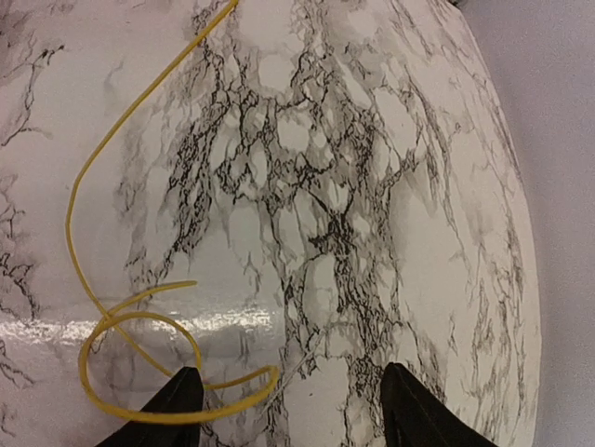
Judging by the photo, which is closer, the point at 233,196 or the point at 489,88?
the point at 233,196

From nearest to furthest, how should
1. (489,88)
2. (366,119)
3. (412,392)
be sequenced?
1. (412,392)
2. (366,119)
3. (489,88)

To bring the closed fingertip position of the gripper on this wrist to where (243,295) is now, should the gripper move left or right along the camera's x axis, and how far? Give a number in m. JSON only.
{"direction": "left", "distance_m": 0.024}

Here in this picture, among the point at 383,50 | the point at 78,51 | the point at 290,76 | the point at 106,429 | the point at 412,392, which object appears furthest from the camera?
the point at 383,50

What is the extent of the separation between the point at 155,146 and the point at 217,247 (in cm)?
5.8

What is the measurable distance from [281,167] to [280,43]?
93 millimetres

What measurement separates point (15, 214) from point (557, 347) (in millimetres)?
548

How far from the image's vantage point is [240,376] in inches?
5.57

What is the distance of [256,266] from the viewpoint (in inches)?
6.19

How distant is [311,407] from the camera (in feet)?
0.51

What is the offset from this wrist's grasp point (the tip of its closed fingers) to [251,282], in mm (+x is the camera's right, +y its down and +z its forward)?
(-20, -22, 61)

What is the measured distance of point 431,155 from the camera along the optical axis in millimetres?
245

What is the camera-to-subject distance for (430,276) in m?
0.21

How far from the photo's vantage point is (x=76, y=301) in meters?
0.12

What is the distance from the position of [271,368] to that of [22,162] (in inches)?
6.22

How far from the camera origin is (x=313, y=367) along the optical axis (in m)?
0.16

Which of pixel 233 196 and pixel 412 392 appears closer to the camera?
pixel 412 392

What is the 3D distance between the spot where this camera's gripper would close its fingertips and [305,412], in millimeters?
78

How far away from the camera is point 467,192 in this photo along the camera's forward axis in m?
0.26

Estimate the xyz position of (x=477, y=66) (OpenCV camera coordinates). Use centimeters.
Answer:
(25.6, -21.1, 35.2)

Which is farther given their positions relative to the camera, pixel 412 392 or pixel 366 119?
pixel 366 119

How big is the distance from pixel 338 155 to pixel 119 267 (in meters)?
0.14

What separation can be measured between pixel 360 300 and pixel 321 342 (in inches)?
1.39

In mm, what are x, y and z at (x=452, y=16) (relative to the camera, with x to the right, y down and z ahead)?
(239, -300, 363)

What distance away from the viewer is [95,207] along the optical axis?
0.13m

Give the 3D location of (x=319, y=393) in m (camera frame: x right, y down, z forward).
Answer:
(0.016, 0.094, 0.158)

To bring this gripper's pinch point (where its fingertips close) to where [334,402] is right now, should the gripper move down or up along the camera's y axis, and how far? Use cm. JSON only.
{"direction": "down", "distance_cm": 5.1}
